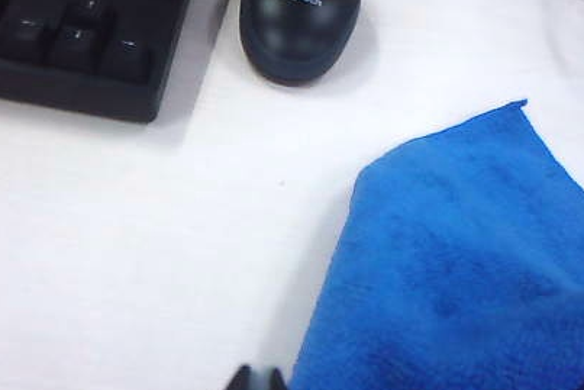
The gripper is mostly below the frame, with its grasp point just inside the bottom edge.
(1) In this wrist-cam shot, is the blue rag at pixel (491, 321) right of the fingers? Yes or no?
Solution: Yes.
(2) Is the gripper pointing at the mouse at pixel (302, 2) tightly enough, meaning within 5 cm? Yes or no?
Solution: Yes.
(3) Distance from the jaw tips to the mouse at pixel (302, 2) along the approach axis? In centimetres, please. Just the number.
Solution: 24
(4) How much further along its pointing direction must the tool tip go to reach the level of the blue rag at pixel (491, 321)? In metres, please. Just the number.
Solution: 0.07
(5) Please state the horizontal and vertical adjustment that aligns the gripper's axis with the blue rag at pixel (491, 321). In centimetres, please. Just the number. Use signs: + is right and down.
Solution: 6, 6
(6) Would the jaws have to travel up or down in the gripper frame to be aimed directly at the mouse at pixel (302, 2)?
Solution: down
